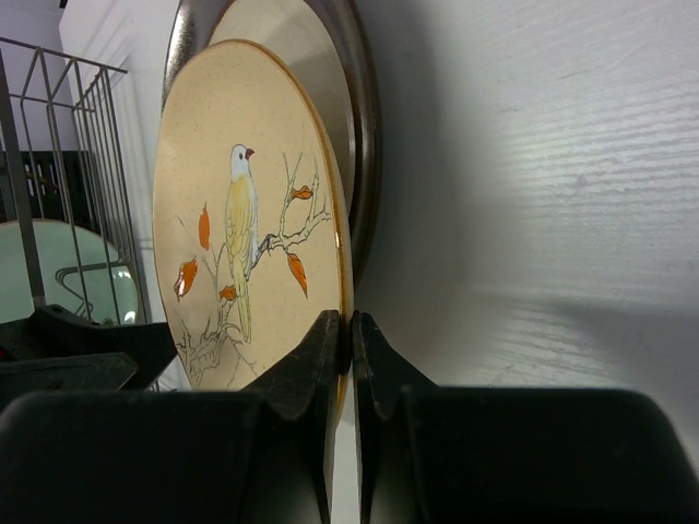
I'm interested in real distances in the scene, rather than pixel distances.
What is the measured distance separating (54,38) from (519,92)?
0.814 metres

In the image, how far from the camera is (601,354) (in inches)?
5.38

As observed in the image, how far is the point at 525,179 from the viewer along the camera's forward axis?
14.7cm

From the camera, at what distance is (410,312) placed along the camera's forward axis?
0.197 metres

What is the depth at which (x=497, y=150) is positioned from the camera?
15.3 centimetres

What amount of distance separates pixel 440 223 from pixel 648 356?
0.275 ft

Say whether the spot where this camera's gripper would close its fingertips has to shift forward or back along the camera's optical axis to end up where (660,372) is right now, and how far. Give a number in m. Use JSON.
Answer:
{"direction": "back", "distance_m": 0.024}

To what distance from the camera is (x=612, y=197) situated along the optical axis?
12.7 centimetres

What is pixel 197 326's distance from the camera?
0.268 meters

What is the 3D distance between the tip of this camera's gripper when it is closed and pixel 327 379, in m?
0.056

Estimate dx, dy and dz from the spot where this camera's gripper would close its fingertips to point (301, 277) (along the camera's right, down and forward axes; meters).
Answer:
(-0.019, -0.013, 0.041)

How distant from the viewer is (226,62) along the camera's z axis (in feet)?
0.643

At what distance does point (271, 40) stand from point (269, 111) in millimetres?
52

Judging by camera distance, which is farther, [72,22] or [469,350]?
[72,22]

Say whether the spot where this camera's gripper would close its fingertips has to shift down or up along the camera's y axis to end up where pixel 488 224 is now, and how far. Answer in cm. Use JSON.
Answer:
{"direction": "up", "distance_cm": 3.4}

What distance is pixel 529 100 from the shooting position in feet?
0.464

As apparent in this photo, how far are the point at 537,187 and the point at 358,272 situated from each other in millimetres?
77

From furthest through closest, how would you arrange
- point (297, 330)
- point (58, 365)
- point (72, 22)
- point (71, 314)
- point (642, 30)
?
1. point (72, 22)
2. point (71, 314)
3. point (58, 365)
4. point (297, 330)
5. point (642, 30)

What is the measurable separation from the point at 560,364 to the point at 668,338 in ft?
0.112

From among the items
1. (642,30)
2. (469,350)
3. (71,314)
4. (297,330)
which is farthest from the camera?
(71,314)

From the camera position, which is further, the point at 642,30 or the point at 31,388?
the point at 31,388

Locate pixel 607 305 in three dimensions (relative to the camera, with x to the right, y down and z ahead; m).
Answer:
(0.082, 0.014, 0.133)

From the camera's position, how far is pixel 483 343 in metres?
0.170

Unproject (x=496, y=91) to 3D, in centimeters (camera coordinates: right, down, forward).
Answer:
(5.3, -5.9, 14.9)

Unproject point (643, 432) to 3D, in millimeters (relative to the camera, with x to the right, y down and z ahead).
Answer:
(22, 13, 32)

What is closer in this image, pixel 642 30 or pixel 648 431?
pixel 648 431

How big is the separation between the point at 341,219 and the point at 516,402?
0.364 ft
